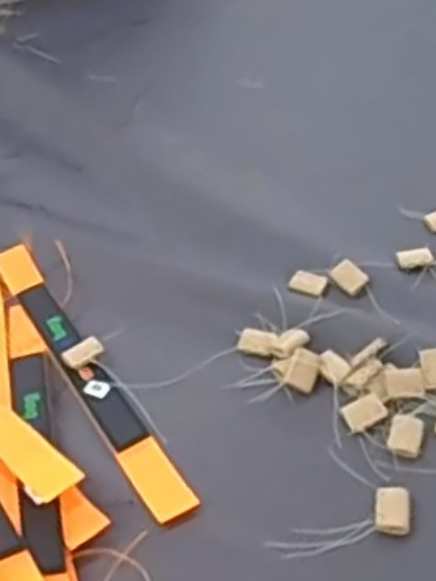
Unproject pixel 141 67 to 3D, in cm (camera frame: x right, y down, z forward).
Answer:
(-6.2, -17.9, 70.0)

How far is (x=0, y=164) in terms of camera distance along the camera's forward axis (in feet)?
2.049

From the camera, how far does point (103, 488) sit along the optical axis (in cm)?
43.0

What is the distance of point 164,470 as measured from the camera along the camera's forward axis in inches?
16.99

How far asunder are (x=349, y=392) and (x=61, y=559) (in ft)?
0.501

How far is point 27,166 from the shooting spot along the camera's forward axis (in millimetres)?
620

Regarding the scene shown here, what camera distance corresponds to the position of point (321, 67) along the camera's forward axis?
0.675 meters

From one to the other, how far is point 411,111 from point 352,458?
30.5 centimetres

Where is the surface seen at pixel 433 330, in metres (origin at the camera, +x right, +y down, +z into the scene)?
(0.116, 0.021, 0.474)

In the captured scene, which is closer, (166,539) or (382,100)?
(166,539)

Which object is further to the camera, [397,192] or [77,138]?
[77,138]

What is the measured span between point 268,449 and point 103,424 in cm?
8.5

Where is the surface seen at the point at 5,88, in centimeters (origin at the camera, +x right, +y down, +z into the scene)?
(-16.9, -16.1, 69.9)

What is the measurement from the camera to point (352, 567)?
0.386m

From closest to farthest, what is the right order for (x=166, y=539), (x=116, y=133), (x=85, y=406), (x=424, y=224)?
1. (x=166, y=539)
2. (x=85, y=406)
3. (x=424, y=224)
4. (x=116, y=133)

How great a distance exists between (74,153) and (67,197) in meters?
0.049

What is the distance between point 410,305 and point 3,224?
26.4 cm

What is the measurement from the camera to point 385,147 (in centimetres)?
60.2

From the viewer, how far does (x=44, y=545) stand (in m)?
0.406

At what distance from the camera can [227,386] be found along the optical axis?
464mm

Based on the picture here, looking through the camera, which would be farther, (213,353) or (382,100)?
(382,100)

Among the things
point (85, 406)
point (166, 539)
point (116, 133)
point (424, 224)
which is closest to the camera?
point (166, 539)

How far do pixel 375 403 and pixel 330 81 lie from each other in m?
0.310
